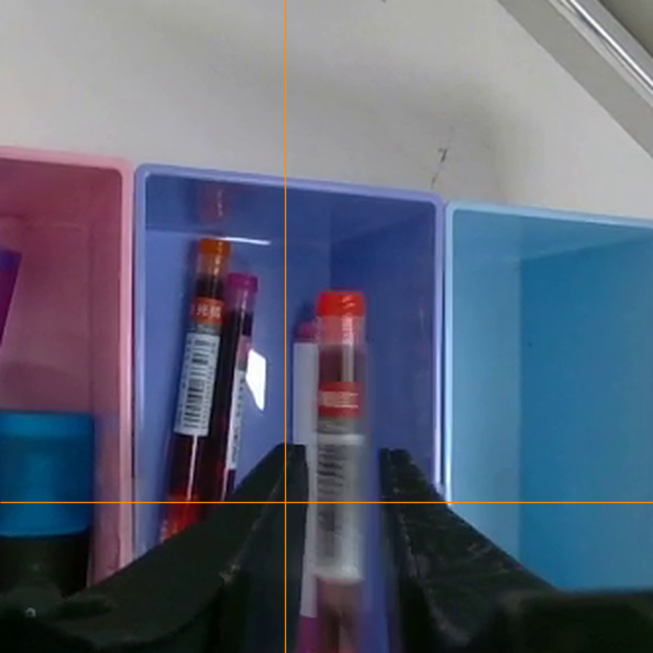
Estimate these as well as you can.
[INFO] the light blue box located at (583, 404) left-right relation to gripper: Right
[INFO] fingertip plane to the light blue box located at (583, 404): 6.9 cm
